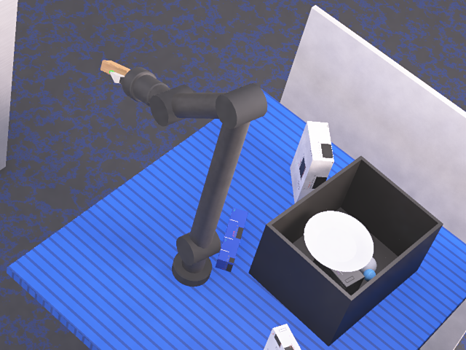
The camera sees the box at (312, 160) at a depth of 10.2 ft.
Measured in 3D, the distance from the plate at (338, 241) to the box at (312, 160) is 0.8 ft.
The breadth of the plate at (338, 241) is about 0.6 ft.
